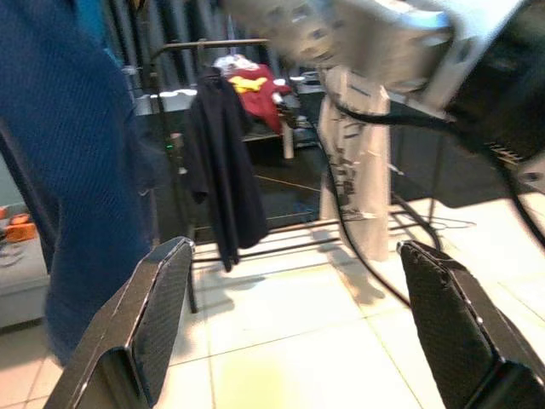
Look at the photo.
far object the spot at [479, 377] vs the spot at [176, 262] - The spot at [176, 262]
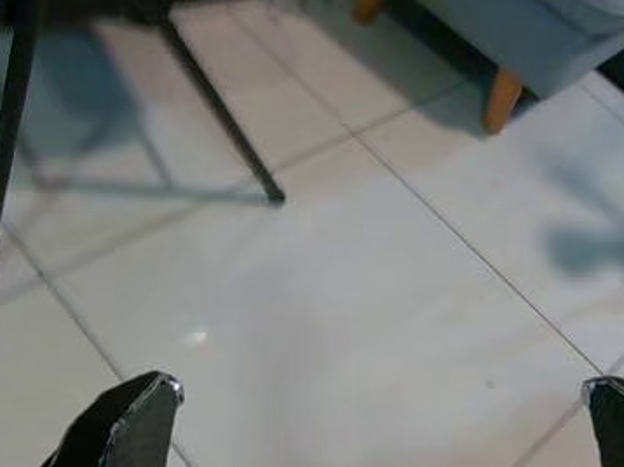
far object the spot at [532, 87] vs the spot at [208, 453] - The spot at [532, 87]
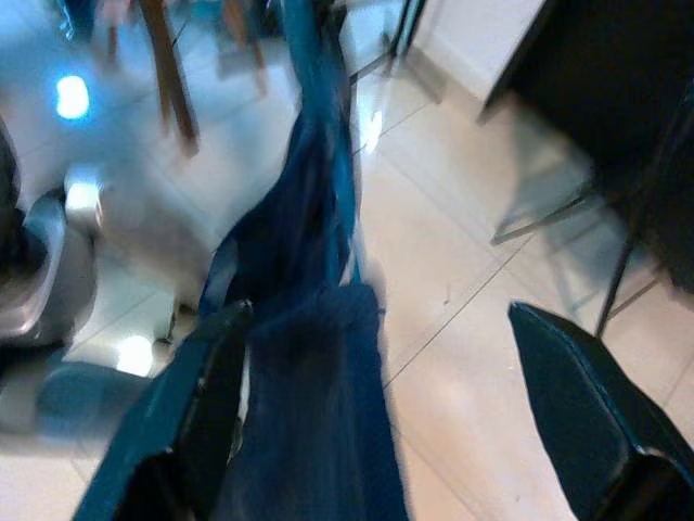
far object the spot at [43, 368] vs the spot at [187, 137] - The spot at [187, 137]
